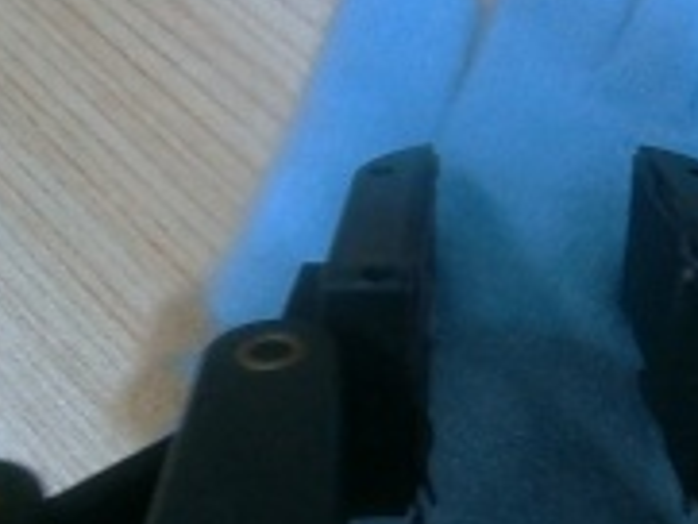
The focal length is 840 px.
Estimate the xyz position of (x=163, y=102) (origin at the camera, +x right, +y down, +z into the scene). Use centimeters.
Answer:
(-2.7, -2.4, 12.5)

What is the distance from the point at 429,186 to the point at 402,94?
16 millimetres

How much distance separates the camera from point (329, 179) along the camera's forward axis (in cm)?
10.0

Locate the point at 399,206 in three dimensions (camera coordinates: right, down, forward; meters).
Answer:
(0.005, -0.006, 0.085)

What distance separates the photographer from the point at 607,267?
94mm

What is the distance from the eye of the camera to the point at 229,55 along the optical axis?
126 millimetres

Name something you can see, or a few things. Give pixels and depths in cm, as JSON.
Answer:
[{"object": "light blue glove", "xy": [676, 13], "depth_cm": 10.0}]

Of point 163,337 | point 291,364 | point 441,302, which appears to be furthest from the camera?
point 163,337

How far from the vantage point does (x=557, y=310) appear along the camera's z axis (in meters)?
0.093

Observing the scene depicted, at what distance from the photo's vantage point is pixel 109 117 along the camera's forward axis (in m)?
0.125

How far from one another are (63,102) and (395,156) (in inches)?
2.25

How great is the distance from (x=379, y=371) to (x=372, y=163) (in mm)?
29

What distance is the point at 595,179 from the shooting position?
0.096 metres

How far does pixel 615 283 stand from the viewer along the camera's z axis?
0.307 ft

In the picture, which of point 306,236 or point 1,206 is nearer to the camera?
point 306,236

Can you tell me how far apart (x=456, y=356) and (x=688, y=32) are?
5.0 cm

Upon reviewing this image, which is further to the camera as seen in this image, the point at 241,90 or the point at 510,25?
the point at 241,90

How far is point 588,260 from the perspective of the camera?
0.094 m
